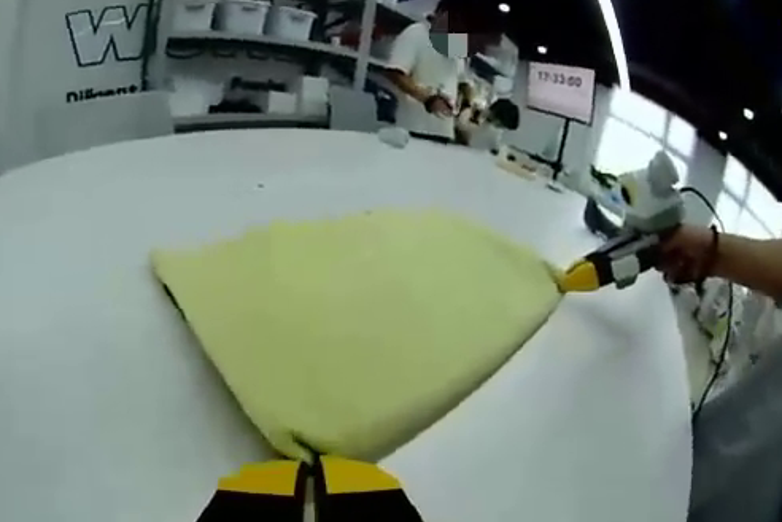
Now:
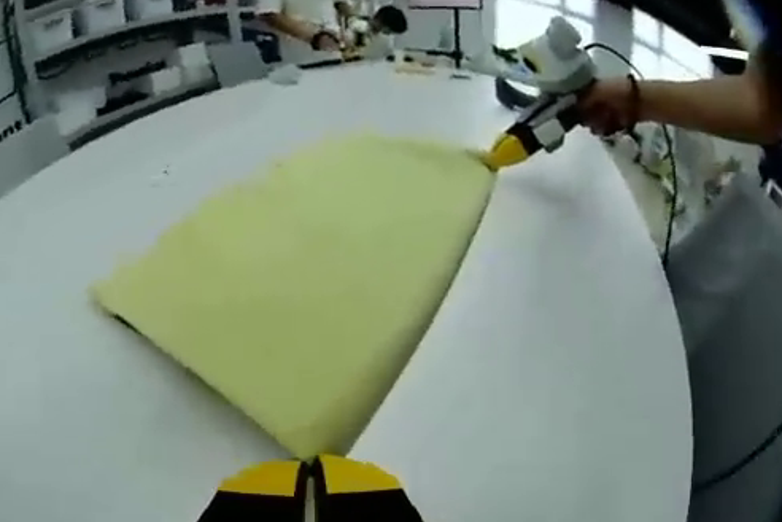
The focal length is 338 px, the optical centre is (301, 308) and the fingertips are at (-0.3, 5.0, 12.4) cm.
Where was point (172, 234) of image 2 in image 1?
[247, 241]
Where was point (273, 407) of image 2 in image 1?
[284, 424]
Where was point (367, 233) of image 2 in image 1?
[431, 306]
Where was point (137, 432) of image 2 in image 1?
[144, 403]
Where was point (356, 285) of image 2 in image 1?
[405, 348]
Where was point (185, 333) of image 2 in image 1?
[224, 330]
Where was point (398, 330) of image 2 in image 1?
[425, 397]
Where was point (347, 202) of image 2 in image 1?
[420, 272]
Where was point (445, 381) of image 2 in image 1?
[457, 461]
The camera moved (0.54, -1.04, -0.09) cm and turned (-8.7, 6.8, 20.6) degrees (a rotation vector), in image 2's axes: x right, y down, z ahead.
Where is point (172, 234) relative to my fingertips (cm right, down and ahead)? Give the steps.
In image 1: (247, 241)
Lens distortion: too large to triangulate
Estimated depth ≈ 26.6 cm
Right of the camera ≈ -10.9 cm
Down from the camera ≈ -6.2 cm
From the fingertips = (right, down, depth) - fingertips = (-10.9, -6.2, 26.6) - (-0.3, 5.0, 12.4) = (-10.6, -11.2, 14.2) cm
Would closing now pinch that exact spot? no
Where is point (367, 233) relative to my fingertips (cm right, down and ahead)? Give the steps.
In image 1: (431, 306)
Lens distortion: small
Without the rotation = (431, 306) rotated by (8.7, -6.8, -20.6) degrees = (372, 218)
Parallax in y = 218 - 233 = -15 px
Pixels from centre = 218 - 308 = -90 px
Depth = (focal length * move down - pixels from centre * move ahead) / parallax = (338 * (-1.04) - (-90) * (-0.09)) / (-15) = (-351.52 - 8.1) / (-15) = -359.62 / (-15) = 24.0 cm
Right of the camera ≈ 4.9 cm
Down from the camera ≈ -5.5 cm
From the fingertips = (right, down, depth) - fingertips = (4.9, -5.5, 24.0) - (-0.3, 5.0, 12.4) = (5.2, -10.5, 11.6) cm
Would closing now pinch that exact spot? no
